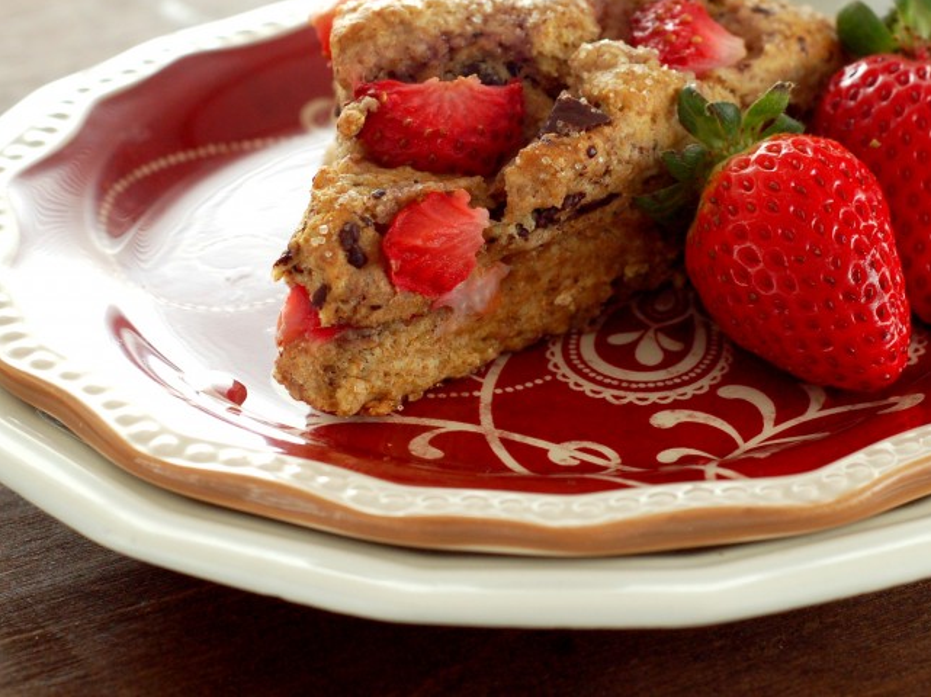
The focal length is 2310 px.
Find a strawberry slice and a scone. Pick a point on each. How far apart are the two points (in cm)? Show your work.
Strawberry slice: pixel (443, 125), depth ≈ 36.9 cm
Scone: pixel (506, 141), depth ≈ 37.5 cm
Offset across the image ≈ 1.0 cm
Depth offset = 37.5 - 36.9 = 0.6 cm
Straight-line distance = √(offset across the image² + depth offset²) = √(1.0² + 0.6²) = 1.2 cm
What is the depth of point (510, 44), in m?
0.382
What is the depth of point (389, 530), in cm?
31.7
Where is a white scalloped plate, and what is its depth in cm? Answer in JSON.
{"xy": [561, 583], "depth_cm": 31.1}
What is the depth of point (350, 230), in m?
0.356
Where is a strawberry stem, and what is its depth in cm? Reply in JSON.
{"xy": [917, 28], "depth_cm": 39.6}
